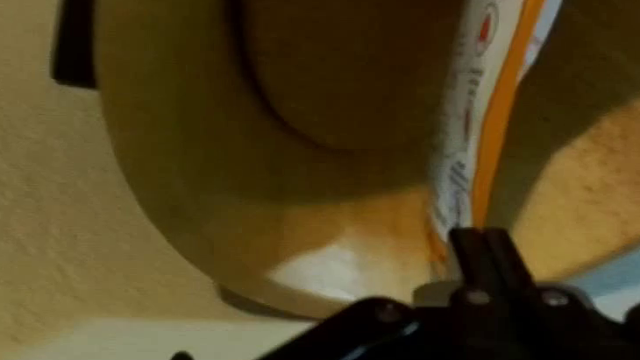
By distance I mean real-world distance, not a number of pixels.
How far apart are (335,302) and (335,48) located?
109 mm

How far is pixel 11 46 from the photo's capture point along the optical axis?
0.344 meters

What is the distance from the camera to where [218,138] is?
9.27 inches

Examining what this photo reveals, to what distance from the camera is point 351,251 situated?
0.961 ft

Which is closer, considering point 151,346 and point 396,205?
point 151,346

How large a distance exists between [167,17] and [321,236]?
0.470 ft

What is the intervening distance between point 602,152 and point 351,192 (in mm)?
135

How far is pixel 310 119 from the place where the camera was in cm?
29.3

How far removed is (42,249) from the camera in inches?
10.37

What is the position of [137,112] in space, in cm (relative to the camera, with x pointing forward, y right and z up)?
(17.4, -4.8, 1.8)

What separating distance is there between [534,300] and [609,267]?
1.161 ft

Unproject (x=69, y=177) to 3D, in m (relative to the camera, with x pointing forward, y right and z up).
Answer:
(0.295, -0.112, 0.001)

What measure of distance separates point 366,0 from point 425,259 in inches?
5.02

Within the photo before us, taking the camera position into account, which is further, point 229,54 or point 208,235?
point 229,54

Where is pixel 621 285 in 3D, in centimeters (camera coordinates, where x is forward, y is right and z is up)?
(42.7, 20.6, -7.2)

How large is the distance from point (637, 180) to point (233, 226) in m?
0.210

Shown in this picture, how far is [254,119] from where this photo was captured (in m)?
0.269

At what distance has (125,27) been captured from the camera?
0.513 ft

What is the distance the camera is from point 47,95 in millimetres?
329

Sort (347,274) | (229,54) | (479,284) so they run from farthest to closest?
(347,274)
(229,54)
(479,284)

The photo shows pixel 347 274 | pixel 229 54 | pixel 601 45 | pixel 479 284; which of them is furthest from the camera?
pixel 601 45

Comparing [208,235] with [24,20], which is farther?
[24,20]

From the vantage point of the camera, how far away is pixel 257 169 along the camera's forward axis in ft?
0.863
